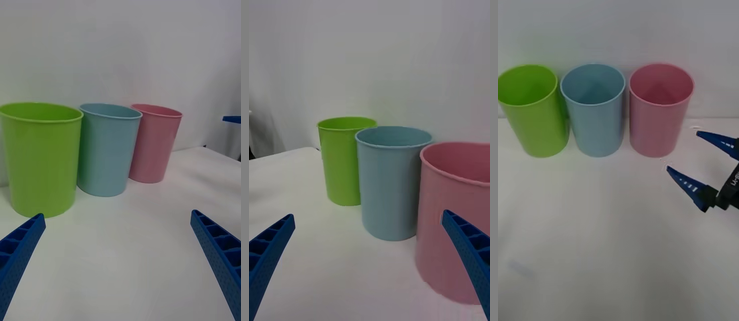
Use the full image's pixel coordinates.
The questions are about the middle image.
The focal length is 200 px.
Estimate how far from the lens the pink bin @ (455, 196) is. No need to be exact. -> 25 cm.
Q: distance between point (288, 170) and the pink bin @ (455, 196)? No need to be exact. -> 68 cm.
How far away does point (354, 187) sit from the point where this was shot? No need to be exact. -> 53 cm.
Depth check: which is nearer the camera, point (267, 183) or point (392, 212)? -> Point (392, 212).
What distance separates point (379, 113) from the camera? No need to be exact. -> 56 cm.
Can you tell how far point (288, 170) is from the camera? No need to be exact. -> 78 cm.
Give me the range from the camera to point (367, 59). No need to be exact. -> 54 cm.
